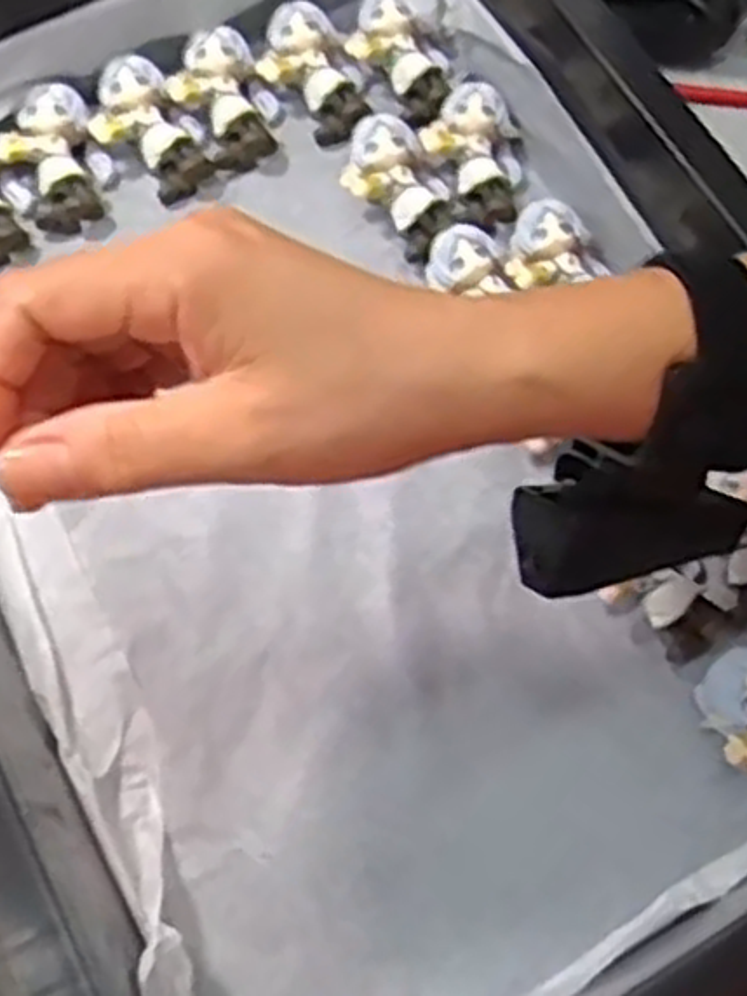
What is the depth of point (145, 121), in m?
0.467
